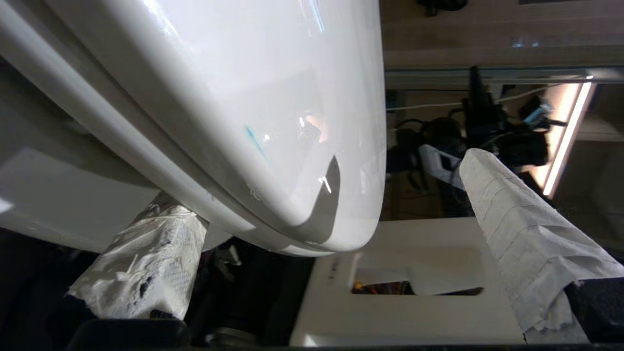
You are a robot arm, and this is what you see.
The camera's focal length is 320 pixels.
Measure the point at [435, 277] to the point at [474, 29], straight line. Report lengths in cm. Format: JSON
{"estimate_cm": 149.6}

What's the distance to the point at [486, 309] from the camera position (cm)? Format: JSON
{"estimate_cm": 29.6}

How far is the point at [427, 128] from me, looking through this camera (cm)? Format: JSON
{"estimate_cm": 61.5}

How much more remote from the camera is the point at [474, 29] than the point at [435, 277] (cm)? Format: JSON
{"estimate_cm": 109.5}

